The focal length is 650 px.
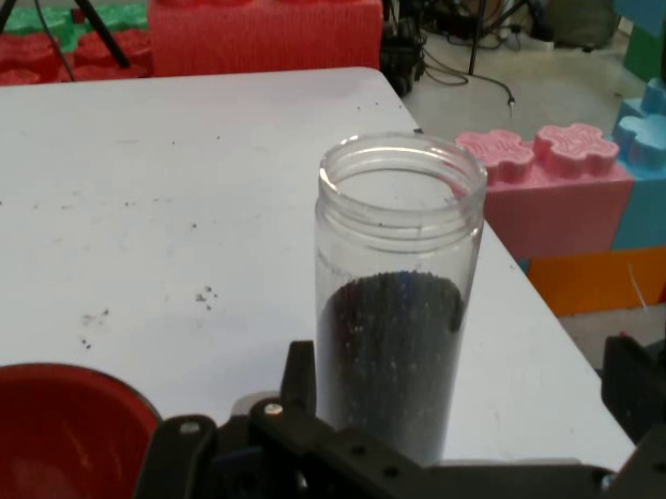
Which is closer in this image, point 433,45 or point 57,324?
point 57,324

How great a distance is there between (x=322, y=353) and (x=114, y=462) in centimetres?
11.5

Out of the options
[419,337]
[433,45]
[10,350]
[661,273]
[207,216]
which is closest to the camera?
[419,337]

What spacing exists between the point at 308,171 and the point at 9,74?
559 millimetres

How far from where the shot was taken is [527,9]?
250.9cm

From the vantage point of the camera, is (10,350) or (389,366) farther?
(10,350)

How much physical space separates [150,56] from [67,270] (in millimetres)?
605

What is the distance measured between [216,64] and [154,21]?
0.09 m

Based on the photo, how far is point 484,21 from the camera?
2.55 meters

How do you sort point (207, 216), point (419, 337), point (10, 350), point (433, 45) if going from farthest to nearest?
1. point (433, 45)
2. point (207, 216)
3. point (10, 350)
4. point (419, 337)

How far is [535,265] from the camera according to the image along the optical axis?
3.897ft

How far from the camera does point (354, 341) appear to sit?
0.25 meters

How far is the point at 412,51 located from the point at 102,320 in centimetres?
181.8

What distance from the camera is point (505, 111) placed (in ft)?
6.67

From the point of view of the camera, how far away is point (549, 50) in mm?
2466

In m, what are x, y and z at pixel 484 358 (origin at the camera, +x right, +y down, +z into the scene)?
(0.096, 0.069, 0.410)

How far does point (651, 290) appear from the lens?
1.27 m

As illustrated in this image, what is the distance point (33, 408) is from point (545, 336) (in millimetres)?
304

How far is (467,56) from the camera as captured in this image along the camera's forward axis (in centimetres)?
242.4

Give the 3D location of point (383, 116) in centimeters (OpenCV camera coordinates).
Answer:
(5.5, -14.5, 70.4)

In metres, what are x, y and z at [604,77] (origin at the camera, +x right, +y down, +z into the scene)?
(0.945, -0.600, 2.271)

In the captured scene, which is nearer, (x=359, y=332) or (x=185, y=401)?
(x=359, y=332)

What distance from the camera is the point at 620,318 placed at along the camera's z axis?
1.27 m
